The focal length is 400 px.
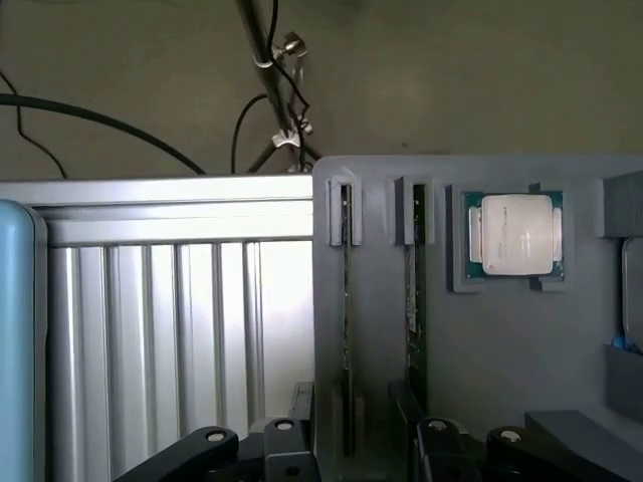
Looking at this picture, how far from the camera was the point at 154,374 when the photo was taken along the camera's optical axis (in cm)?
22.3

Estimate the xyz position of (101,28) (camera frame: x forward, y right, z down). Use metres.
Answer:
(1.076, -0.602, -0.598)

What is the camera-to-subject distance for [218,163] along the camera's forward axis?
3.513ft

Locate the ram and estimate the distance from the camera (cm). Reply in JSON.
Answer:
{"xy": [347, 301], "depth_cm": 21.5}

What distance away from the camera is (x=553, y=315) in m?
0.22

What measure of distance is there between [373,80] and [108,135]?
0.74 m

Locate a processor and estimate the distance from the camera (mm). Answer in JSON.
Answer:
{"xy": [512, 234], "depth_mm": 205}

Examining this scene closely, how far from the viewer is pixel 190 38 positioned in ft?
3.54

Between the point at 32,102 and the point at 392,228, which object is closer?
the point at 392,228

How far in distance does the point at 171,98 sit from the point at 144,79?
92 mm

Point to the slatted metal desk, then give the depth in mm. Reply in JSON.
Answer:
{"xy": [181, 331], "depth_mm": 224}

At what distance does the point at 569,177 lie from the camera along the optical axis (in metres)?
0.22

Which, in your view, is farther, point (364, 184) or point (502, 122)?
point (502, 122)

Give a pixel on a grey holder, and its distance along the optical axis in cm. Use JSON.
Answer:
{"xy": [382, 331], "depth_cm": 21.7}

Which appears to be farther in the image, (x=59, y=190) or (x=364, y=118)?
(x=364, y=118)

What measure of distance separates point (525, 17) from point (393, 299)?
1.22m

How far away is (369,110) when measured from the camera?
1.08 m

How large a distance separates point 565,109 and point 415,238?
1.15m

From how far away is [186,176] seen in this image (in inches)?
8.83

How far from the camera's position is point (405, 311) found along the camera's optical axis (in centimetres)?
21.7

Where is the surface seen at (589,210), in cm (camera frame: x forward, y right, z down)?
(21.9, 15.0, -2.0)
